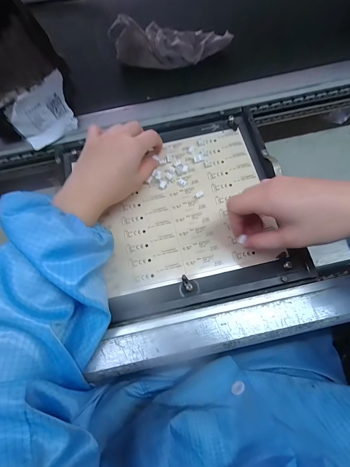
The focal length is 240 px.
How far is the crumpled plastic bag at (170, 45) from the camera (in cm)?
41.0
